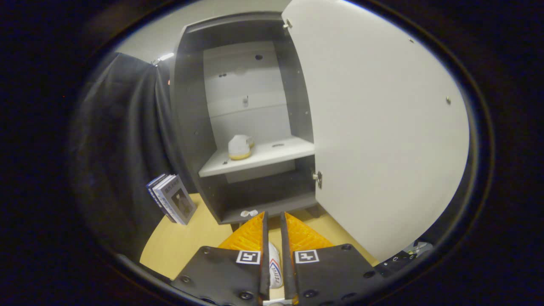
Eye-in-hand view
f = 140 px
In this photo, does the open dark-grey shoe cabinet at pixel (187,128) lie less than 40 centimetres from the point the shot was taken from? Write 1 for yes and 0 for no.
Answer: 1
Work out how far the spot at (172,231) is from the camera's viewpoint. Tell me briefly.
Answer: The spot at (172,231) is at a depth of 42.1 centimetres.
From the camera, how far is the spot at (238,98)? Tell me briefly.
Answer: The spot at (238,98) sits 50.3 centimetres from the camera.
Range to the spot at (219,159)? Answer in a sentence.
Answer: The spot at (219,159) lies at roughly 39.3 centimetres from the camera.
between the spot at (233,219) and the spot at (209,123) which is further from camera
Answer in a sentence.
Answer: Out of the spot at (233,219) and the spot at (209,123), the one further from the camera is the spot at (209,123).
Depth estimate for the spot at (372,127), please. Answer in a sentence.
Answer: The distance between the lens and the spot at (372,127) is 17.5 centimetres.
